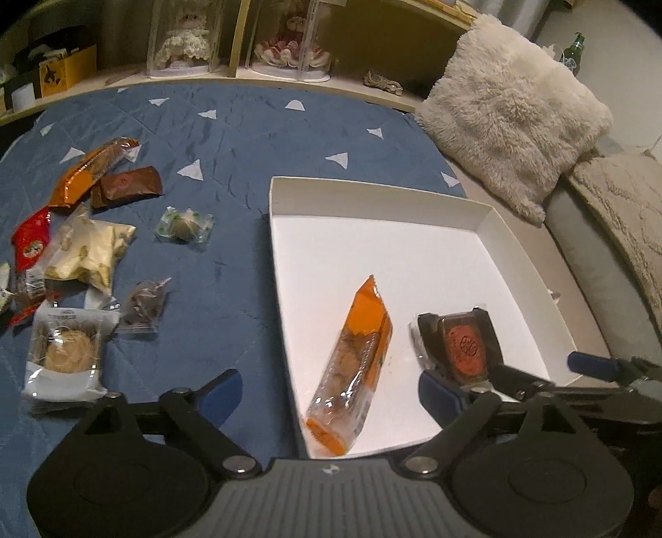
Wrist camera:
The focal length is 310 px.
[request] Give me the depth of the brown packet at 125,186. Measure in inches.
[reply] 10.9
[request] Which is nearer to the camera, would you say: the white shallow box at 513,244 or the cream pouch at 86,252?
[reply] cream pouch
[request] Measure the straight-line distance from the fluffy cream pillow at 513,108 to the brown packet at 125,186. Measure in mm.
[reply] 635
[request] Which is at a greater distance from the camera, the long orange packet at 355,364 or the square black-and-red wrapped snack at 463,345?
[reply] square black-and-red wrapped snack
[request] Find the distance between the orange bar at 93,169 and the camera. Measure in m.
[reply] 0.257
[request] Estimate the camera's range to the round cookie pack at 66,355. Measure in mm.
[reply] 165
